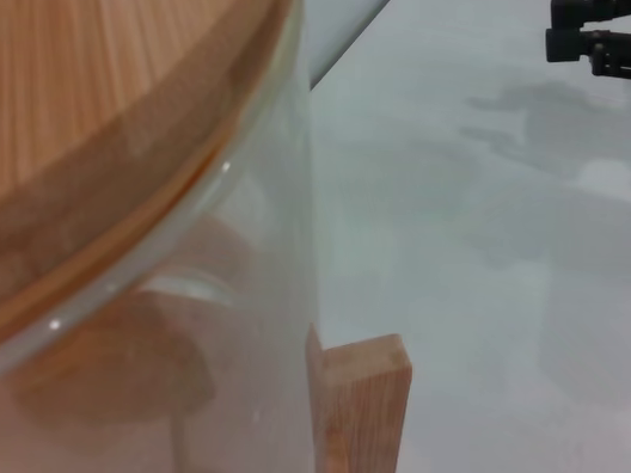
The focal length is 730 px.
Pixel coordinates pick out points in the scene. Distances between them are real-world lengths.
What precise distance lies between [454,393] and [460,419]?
0.55 inches

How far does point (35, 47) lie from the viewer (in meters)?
0.070

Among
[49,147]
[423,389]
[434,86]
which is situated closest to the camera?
[49,147]

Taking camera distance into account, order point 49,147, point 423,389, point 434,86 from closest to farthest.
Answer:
point 49,147 < point 423,389 < point 434,86

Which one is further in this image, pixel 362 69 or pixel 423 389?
pixel 362 69

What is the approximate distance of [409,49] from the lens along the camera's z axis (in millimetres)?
529

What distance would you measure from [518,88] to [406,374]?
0.319m

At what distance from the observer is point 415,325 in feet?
1.289

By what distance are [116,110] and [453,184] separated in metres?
0.400

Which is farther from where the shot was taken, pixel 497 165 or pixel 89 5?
pixel 497 165

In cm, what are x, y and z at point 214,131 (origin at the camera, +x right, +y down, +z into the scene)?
(-1.1, -1.1, 8.0)

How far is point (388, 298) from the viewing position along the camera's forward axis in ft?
1.326

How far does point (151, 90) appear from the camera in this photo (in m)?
0.067

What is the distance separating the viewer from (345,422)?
0.254 meters

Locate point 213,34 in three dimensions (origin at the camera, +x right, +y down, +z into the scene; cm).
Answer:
(-1.0, -2.0, 7.3)

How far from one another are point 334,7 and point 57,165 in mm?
467

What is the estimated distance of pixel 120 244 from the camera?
7.4cm

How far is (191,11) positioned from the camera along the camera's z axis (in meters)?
0.073

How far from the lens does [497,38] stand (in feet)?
1.752

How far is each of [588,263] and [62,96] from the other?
389 millimetres

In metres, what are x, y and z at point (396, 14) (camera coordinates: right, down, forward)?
(0.061, -0.168, 0.553)
